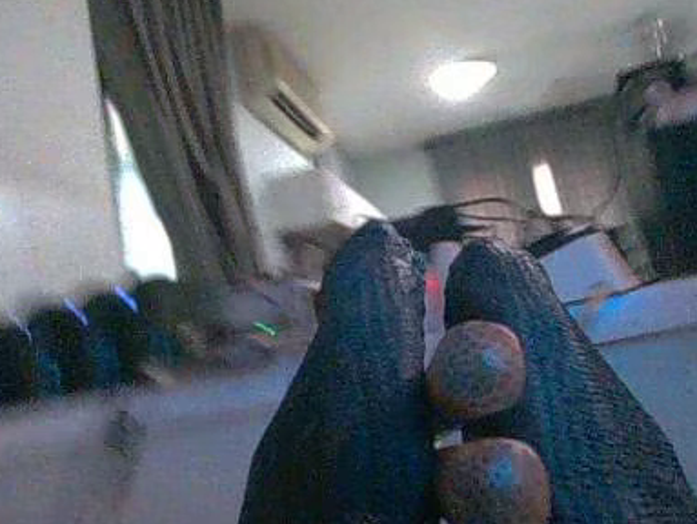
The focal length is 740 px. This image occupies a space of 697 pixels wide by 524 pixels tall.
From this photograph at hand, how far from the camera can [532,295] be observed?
80 millimetres

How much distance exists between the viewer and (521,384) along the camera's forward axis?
0.069 metres

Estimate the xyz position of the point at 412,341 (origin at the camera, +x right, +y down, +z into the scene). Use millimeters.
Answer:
(7, 8, 76)

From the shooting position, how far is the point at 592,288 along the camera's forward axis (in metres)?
0.545

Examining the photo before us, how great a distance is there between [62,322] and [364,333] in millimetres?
772

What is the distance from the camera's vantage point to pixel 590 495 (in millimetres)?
62

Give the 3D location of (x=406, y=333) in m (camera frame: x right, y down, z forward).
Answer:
(0.006, 0.007, 0.076)

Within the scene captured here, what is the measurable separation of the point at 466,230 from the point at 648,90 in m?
0.289

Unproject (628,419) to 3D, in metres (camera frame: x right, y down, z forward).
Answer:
(0.026, 0.015, 0.069)

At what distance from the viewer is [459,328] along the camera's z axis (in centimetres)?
7.3

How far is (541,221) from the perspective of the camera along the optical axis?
62.5 cm

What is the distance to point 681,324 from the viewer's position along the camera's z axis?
545 mm

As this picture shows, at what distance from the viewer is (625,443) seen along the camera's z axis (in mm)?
66

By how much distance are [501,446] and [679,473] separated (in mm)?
18

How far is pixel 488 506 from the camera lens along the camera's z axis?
6.2 centimetres
